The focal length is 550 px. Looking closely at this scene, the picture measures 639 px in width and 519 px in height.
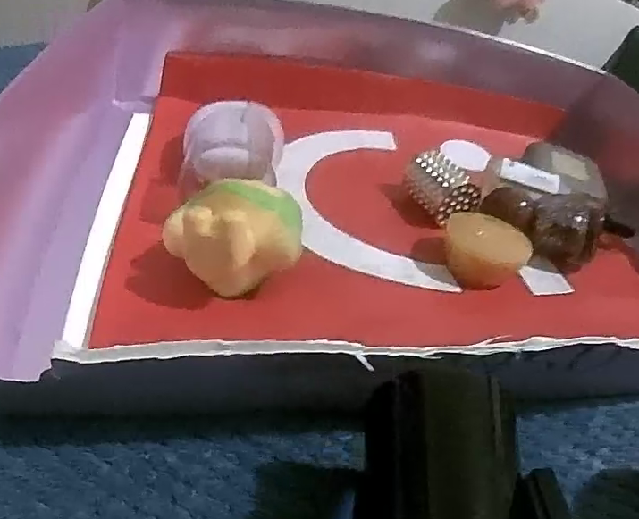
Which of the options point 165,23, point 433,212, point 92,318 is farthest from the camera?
point 165,23

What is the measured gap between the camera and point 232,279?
17.3 centimetres

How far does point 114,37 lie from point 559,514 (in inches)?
11.76

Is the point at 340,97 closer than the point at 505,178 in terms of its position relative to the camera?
No

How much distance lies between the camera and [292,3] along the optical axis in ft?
0.938

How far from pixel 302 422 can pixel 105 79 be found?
0.231 metres

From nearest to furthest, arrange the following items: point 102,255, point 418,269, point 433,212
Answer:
1. point 102,255
2. point 418,269
3. point 433,212

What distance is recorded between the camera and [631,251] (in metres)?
0.264

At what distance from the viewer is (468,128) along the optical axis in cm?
33.7

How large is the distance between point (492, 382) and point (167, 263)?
5.04 inches

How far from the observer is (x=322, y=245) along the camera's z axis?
0.731ft

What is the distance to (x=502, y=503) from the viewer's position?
95 mm

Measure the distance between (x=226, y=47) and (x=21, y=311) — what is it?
0.631ft

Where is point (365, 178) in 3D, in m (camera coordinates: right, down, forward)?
(0.022, -0.041, 0.273)

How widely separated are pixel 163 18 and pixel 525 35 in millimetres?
1308

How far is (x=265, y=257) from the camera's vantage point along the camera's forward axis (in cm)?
17.3

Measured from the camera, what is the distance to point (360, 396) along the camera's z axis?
14.5 cm

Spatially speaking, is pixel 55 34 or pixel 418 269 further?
pixel 55 34

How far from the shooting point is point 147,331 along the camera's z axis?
169mm

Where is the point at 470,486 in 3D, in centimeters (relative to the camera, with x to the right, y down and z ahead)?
(2.8, 4.3, 9.6)

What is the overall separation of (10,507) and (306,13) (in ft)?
0.891

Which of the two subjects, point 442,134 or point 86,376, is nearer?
point 86,376

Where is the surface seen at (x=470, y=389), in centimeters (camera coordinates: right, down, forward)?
(3.2, 2.8, 11.2)
